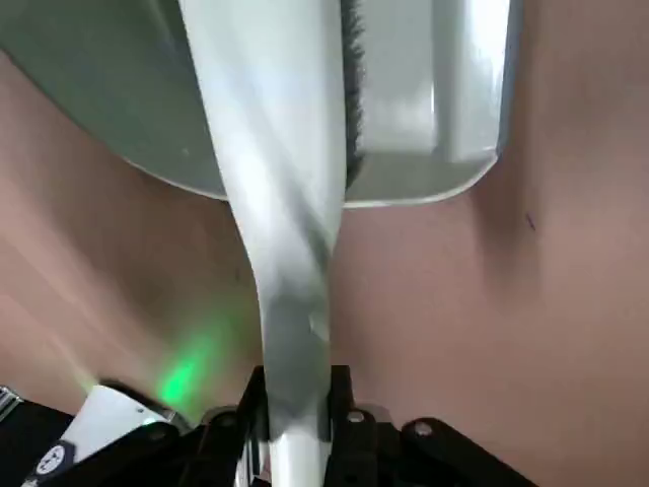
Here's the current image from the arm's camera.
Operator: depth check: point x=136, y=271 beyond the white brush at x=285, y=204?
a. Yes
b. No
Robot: a.
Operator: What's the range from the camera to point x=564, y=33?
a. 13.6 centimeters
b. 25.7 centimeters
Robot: a.
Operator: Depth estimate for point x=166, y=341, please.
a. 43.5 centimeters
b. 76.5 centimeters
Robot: a.
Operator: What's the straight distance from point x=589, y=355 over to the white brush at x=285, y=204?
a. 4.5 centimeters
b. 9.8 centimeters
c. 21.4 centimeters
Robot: c.
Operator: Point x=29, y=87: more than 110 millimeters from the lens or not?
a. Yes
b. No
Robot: a.
